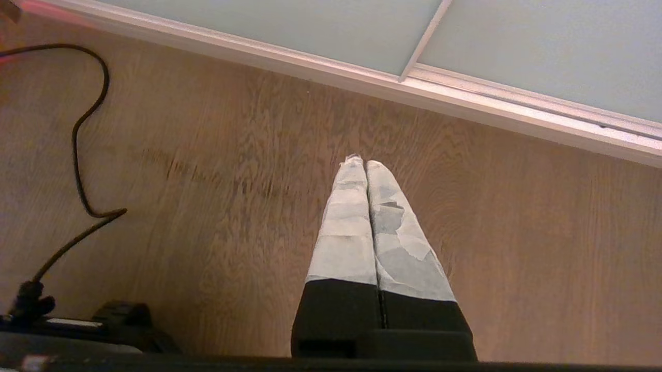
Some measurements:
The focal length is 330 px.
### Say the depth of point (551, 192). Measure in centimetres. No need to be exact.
81 cm.

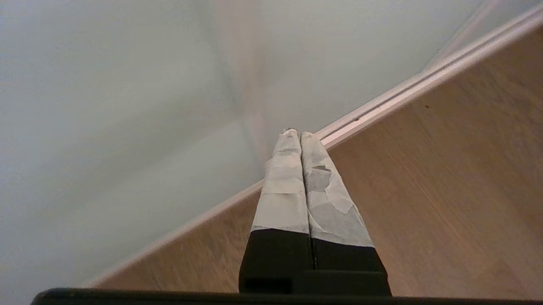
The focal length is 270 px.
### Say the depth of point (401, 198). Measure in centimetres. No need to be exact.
91 cm.

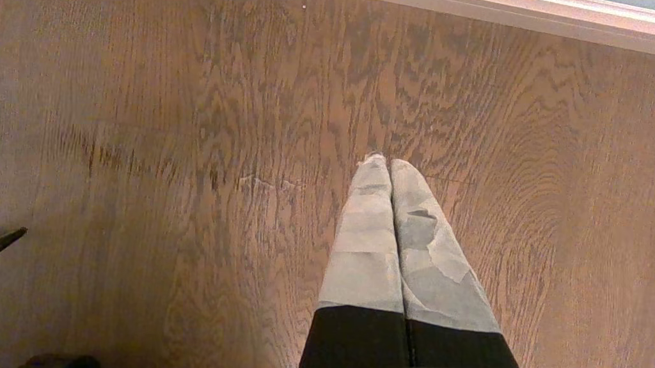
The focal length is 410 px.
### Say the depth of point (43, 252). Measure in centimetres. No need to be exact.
59 cm.

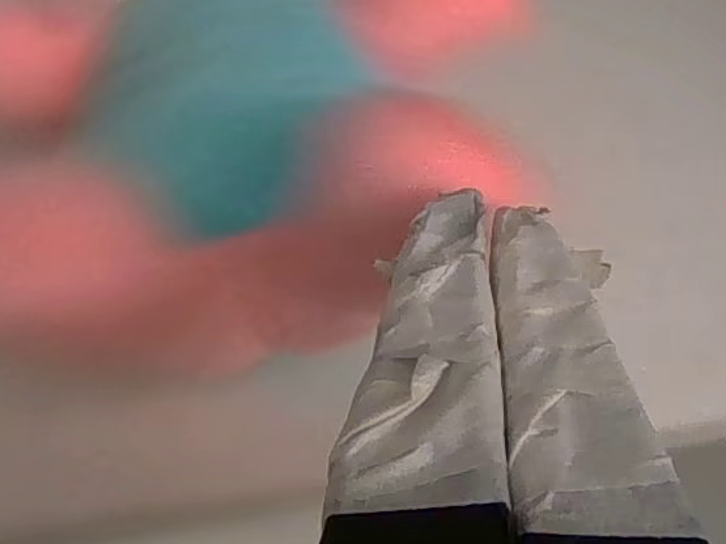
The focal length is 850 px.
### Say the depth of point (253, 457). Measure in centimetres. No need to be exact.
20 cm.

